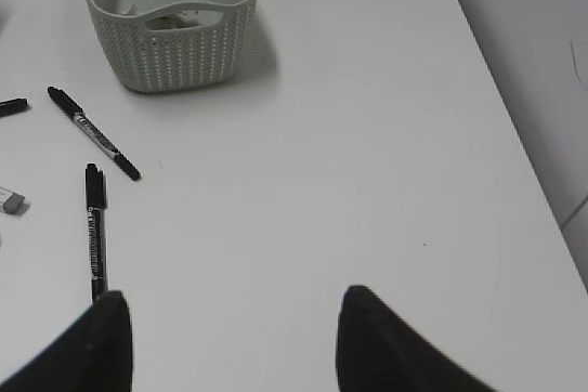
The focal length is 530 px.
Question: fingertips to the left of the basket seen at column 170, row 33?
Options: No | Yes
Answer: No

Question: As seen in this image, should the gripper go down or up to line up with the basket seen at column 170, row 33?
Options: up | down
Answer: up

